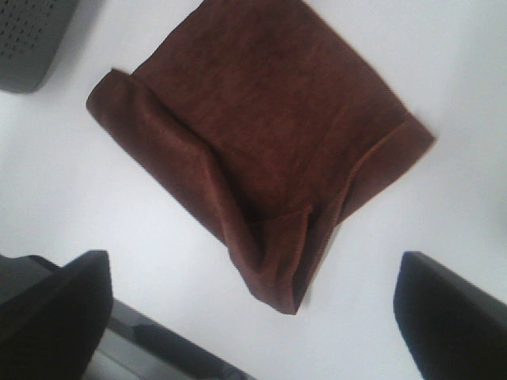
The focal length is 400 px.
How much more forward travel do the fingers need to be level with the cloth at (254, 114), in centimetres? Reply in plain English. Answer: To be level with the cloth at (254, 114), the gripper must still advance 28.5 centimetres.
